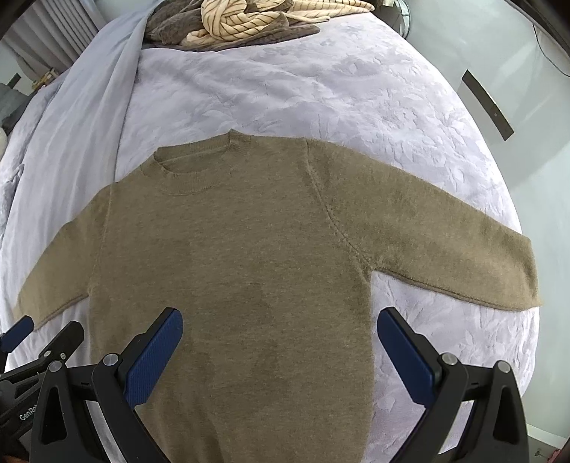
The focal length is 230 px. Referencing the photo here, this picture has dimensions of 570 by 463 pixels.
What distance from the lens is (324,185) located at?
0.29 m

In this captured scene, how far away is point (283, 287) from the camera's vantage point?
0.851 ft

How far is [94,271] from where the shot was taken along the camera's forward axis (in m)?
0.28

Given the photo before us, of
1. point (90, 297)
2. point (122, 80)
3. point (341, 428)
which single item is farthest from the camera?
point (122, 80)

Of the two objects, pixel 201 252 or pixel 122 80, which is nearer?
pixel 201 252

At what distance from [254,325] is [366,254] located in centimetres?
15.3

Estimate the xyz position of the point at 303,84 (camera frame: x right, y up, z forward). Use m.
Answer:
(0.033, 0.248, 0.333)

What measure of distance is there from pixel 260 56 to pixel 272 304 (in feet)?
1.48

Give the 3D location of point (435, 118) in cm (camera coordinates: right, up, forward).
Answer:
(24.6, 18.9, 28.8)

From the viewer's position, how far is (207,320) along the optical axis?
25.2 cm

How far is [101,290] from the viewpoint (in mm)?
268

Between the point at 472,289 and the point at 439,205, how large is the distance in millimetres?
121

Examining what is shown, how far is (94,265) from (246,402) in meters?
0.31

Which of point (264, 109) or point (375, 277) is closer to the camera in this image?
point (375, 277)

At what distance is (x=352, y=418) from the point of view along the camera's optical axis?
0.20 metres

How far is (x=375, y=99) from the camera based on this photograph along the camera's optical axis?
1.031 feet

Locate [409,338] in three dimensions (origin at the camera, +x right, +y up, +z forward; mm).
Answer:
(52, -43, 78)

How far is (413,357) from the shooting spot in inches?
2.74

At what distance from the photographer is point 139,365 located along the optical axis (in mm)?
62

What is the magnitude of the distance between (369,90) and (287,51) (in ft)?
0.63

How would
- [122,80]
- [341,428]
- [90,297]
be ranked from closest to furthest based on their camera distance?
[341,428] → [90,297] → [122,80]
